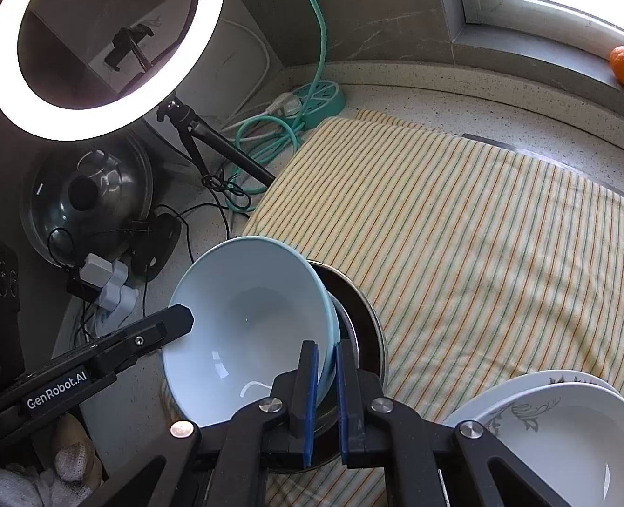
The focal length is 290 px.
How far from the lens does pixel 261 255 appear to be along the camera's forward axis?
16.0 centimetres

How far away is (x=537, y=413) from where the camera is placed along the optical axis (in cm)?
11.4

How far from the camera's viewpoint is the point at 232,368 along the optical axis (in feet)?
0.544

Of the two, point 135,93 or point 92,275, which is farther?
point 92,275

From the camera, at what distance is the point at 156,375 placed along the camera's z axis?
1.129ft

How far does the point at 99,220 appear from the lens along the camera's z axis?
454mm

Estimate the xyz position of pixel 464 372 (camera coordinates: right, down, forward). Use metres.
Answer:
(0.111, 0.086, 0.176)

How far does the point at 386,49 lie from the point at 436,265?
1.215 ft

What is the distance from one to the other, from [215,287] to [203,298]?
0.011 metres

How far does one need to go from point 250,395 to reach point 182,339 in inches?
2.12

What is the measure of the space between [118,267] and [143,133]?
9.85 inches

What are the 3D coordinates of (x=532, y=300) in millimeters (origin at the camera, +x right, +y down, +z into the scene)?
(168, 33, 171)

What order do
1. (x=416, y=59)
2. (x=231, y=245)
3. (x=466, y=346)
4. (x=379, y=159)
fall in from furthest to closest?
(x=416, y=59), (x=379, y=159), (x=466, y=346), (x=231, y=245)

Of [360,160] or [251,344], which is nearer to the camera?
[251,344]

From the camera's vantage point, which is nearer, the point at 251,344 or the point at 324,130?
the point at 251,344

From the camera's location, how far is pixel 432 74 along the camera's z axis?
13.74 inches

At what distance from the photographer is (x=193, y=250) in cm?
42.0

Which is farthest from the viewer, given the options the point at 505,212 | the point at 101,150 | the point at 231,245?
the point at 101,150

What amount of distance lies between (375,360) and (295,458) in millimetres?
93

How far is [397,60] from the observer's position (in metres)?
0.374

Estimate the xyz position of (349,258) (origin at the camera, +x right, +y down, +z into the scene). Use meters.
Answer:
(0.034, 0.004, 0.261)

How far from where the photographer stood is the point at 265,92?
1.670 ft

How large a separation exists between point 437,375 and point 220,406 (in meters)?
0.152
